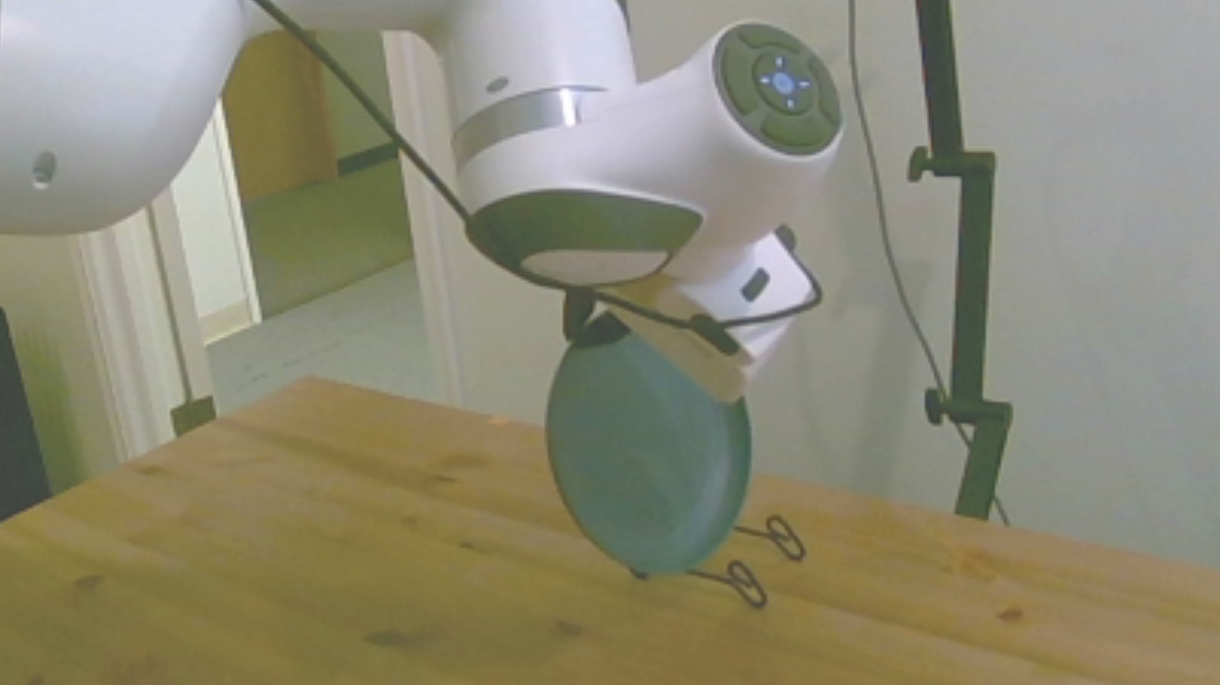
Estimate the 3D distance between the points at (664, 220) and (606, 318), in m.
0.24
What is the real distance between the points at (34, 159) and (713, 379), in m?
0.44
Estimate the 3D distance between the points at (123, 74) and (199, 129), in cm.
4.2
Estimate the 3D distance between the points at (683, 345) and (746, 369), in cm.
5.3
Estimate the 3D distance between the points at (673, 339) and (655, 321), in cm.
1.6
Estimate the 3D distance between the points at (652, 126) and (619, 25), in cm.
7.8
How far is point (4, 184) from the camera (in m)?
0.41
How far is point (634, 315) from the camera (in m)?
0.73
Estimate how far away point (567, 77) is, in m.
0.54
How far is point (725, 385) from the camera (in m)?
0.71
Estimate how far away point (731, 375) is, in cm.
69.4
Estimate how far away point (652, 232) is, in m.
0.54
